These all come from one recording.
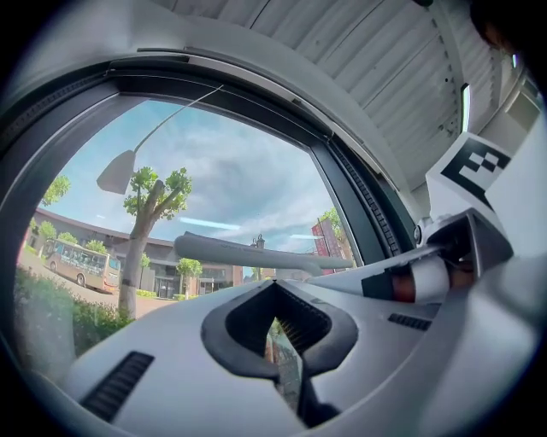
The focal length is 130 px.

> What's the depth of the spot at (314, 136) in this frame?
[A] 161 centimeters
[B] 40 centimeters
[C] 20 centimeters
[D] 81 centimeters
B
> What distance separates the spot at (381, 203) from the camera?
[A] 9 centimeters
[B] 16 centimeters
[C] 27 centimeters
C
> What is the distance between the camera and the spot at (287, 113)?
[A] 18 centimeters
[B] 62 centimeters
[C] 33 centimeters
C
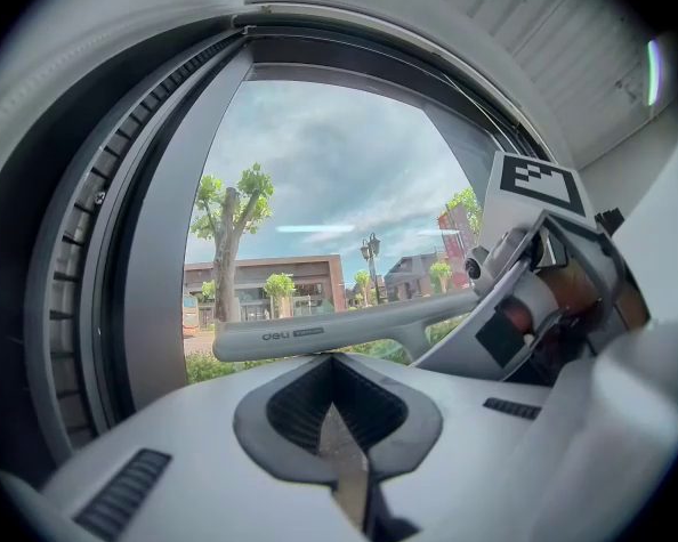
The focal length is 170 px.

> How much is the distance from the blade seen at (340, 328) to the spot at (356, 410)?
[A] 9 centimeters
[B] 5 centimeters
B
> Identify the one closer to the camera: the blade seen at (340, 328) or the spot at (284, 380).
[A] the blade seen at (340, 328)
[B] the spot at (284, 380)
B
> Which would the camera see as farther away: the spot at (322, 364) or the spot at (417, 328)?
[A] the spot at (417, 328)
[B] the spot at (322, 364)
A
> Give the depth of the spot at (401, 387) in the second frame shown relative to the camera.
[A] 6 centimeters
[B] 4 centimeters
A
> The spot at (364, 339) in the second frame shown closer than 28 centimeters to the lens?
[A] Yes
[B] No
A
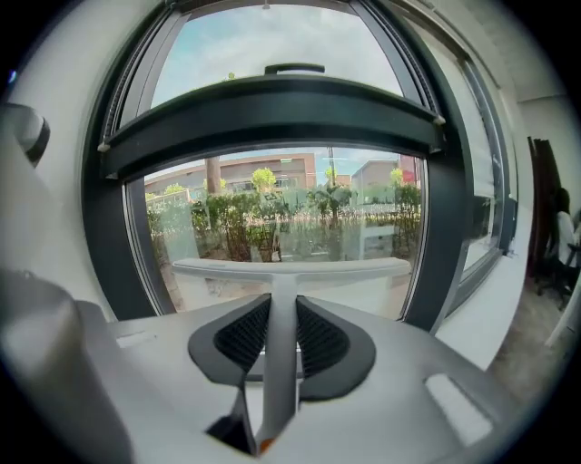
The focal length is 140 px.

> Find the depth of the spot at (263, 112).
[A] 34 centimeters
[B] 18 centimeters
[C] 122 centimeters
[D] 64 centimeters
B
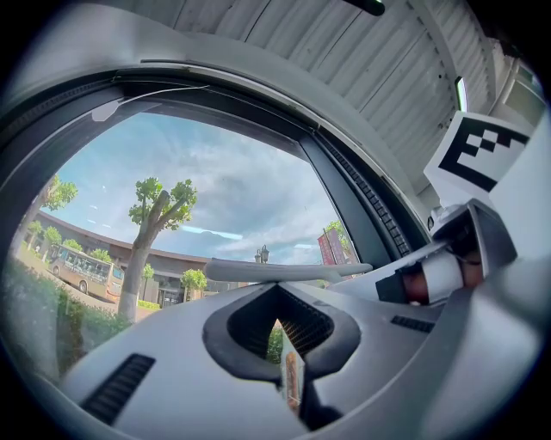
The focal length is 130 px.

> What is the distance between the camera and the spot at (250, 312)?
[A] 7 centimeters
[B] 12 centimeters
A
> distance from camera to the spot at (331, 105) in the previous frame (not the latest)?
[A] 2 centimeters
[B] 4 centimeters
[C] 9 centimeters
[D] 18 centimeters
D
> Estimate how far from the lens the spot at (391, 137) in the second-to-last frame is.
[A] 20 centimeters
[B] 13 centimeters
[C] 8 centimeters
A
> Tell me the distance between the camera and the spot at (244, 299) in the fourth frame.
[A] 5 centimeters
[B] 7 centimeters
B
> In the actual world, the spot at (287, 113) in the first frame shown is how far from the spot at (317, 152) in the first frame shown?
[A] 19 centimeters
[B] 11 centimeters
A
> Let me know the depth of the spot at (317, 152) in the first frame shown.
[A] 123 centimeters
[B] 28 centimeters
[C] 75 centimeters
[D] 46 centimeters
D
